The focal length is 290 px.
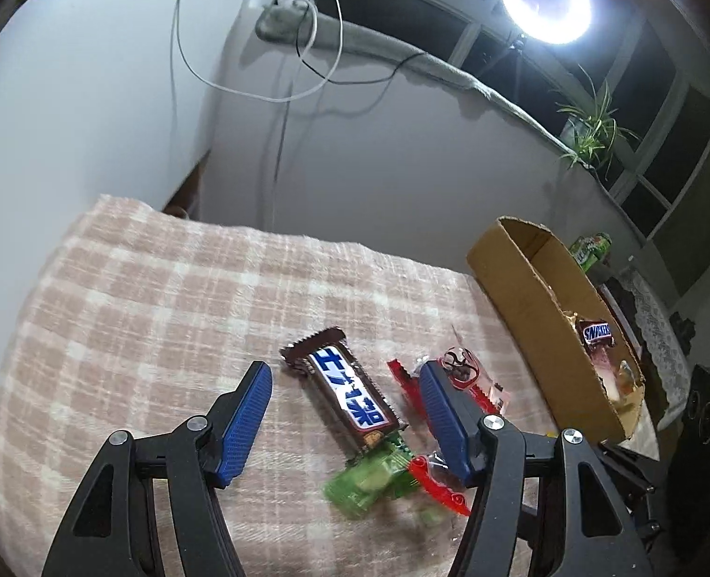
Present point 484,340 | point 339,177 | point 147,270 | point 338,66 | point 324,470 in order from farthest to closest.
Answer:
point 339,177 > point 338,66 > point 484,340 > point 147,270 > point 324,470

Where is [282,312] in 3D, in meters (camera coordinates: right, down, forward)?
(-0.044, 0.015, 0.174)

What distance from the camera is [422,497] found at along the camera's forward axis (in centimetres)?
12.8

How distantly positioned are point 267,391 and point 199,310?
0.078 m

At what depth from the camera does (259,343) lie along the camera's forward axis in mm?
155

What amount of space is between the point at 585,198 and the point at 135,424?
3.308 feet

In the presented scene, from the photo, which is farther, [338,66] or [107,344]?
[338,66]

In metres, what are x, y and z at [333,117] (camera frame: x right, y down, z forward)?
(-0.040, -0.328, 0.485)

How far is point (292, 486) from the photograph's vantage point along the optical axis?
113 millimetres

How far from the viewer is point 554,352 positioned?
0.199 m

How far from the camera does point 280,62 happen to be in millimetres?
387

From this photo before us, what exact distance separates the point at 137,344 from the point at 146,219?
0.335 feet

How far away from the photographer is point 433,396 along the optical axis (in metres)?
0.100

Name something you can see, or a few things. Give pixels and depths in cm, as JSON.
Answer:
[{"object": "crinkly green wrapper", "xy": [369, 481], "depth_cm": 12.0}, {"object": "checked cloth", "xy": [155, 307], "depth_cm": 14.0}, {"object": "brown chocolate bar", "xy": [346, 392], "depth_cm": 13.8}]

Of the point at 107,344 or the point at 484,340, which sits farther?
the point at 484,340

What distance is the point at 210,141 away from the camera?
477mm

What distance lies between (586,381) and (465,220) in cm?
58.5

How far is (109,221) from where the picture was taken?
0.153 metres
